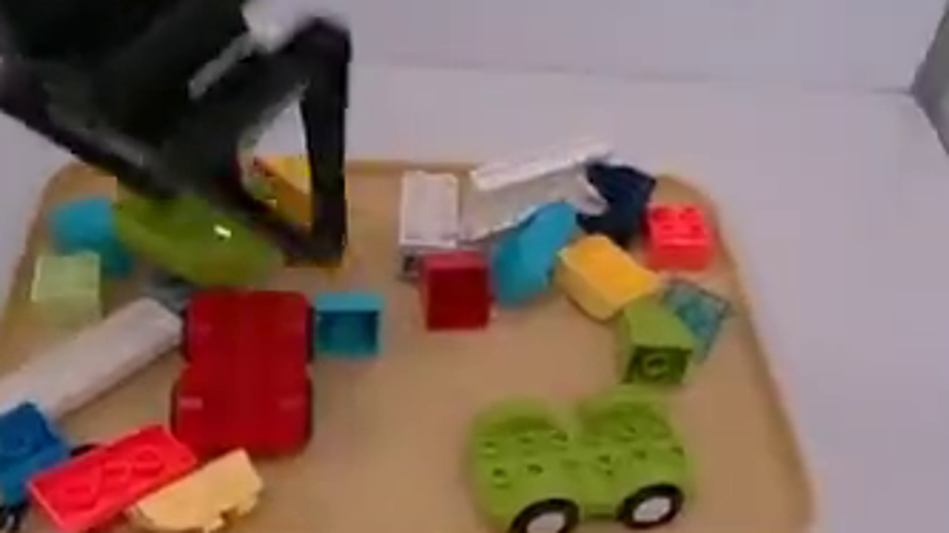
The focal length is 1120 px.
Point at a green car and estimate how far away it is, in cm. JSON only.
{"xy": [545, 477], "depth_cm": 47.5}
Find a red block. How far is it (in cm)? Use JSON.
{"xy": [457, 283], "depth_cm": 56.1}
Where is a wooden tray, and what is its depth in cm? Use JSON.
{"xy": [374, 488], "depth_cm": 49.6}
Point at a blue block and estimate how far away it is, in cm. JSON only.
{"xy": [15, 446], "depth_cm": 46.7}
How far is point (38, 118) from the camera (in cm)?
37.6
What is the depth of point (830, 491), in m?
0.518
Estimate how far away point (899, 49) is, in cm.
76.6
